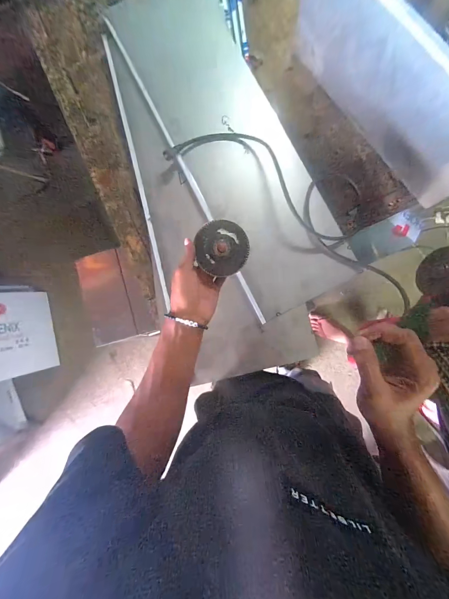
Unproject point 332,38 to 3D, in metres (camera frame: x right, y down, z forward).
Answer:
(0.221, -0.534, 0.519)

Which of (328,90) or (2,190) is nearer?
(328,90)

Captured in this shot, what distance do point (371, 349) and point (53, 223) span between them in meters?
2.001

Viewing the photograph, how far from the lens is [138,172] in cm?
58.7

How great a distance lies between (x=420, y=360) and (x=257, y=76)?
0.729m

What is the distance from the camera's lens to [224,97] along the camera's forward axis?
597 mm

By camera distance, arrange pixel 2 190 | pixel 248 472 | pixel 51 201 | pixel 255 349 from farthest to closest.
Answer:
pixel 51 201 → pixel 2 190 → pixel 255 349 → pixel 248 472

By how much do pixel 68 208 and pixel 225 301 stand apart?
1.686m

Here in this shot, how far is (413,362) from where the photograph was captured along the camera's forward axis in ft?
0.813

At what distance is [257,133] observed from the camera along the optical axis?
59.3 centimetres

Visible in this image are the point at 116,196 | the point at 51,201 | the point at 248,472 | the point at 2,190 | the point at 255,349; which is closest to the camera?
the point at 248,472

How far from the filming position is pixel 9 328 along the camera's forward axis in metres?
1.261

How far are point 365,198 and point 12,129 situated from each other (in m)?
1.700

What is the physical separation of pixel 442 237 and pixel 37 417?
2337mm

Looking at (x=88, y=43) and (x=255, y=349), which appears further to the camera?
(x=88, y=43)

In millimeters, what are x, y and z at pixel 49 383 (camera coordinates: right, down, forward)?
(-986, 474, 1430)

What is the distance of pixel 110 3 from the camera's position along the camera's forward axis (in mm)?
636

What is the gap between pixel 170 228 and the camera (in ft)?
1.925

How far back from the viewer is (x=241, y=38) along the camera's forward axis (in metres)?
0.611

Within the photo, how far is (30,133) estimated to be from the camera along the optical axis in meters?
1.389

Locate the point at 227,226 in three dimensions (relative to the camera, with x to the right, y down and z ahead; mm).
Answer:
(6, -121, 421)

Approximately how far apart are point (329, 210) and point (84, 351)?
5.038 feet

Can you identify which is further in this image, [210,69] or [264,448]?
[210,69]
